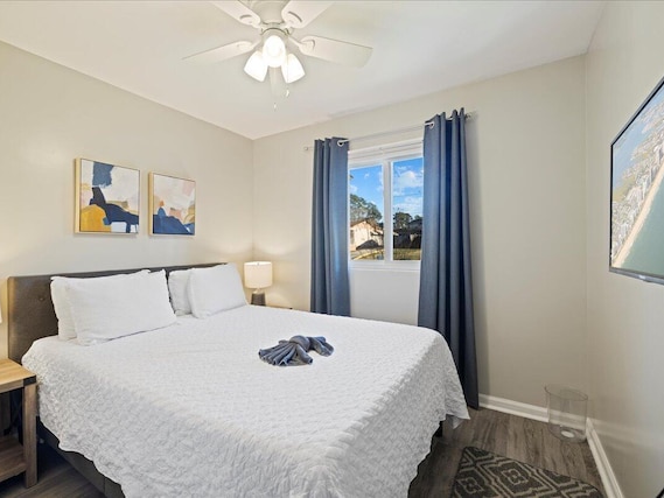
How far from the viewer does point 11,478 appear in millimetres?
1876

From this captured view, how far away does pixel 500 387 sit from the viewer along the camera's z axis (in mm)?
2779

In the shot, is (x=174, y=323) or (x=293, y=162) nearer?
(x=174, y=323)

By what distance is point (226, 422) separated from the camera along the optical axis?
1264 millimetres

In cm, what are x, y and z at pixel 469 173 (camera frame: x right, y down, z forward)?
(109, -60, 285)

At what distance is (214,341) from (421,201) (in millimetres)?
2070

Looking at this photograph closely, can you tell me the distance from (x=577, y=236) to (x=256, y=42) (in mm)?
2475

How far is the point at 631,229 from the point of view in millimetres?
1361

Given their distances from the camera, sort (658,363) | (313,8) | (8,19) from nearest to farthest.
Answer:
(658,363)
(313,8)
(8,19)

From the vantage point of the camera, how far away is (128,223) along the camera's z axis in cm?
278

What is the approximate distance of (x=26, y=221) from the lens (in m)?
2.23

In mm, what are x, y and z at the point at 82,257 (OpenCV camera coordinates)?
(-1855, 61, 2525)

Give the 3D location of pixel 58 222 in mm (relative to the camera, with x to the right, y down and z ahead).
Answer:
(-1930, -189, 2397)

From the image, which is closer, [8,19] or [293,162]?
[8,19]

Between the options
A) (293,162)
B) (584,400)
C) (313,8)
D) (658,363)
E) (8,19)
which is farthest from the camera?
(293,162)

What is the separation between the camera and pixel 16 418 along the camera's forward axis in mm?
2083

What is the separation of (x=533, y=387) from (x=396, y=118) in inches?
96.1

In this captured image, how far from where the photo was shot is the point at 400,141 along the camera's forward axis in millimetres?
3170

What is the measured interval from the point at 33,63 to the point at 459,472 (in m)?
3.70

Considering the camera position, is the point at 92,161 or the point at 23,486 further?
the point at 92,161

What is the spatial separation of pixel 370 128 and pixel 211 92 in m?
1.44

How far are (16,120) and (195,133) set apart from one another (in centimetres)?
141

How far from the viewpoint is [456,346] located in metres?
2.78
